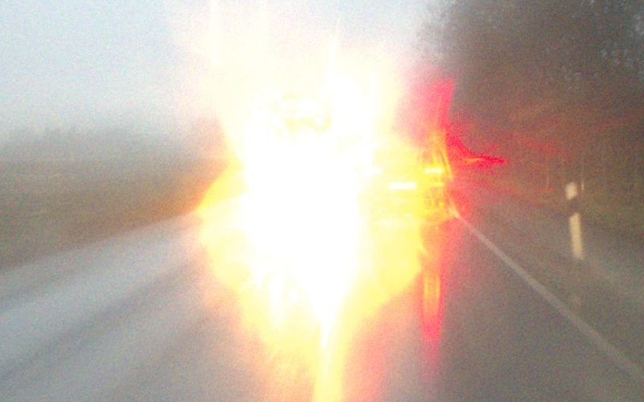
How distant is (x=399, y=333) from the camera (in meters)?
22.6

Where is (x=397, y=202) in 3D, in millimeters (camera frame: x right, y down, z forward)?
(1356, 20, 22712)

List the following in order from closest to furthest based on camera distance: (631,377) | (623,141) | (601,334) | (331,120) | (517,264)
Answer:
1. (631,377)
2. (601,334)
3. (517,264)
4. (623,141)
5. (331,120)

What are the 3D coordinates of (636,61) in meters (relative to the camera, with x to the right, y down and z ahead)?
(8.81, -3.72, 35.06)

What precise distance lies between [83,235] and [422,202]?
28.0 ft

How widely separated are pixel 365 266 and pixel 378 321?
0.96 meters

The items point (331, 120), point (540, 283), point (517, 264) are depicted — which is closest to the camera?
point (540, 283)

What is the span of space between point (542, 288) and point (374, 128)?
884 centimetres

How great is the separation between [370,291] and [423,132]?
2869 mm

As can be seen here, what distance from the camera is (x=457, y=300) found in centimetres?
2259

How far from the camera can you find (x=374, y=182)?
74.8 feet

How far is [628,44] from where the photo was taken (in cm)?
3470

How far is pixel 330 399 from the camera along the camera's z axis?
7759 mm

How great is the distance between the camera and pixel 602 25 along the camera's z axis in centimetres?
3311

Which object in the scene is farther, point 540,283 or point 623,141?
point 623,141

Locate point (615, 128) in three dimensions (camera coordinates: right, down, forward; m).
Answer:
(9.34, -2.20, 39.99)

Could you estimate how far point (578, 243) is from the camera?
1742 cm

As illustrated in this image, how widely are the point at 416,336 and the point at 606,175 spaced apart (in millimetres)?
20384

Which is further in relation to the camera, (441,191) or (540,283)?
(441,191)

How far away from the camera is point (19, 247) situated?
72.2 feet

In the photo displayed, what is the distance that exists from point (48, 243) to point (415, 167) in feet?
22.3

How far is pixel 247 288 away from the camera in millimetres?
14395
